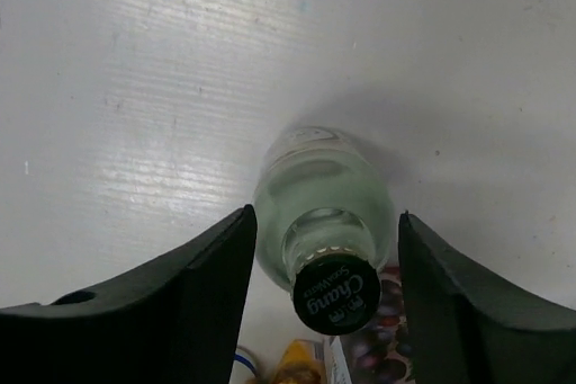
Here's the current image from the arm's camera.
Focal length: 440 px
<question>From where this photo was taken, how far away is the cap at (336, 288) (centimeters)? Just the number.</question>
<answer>12.9</answer>
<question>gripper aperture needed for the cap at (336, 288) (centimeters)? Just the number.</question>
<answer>2.6</answer>
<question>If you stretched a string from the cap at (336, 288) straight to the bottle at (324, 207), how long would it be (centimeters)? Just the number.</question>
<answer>3.5</answer>
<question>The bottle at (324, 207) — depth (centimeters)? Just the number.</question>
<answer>15.6</answer>
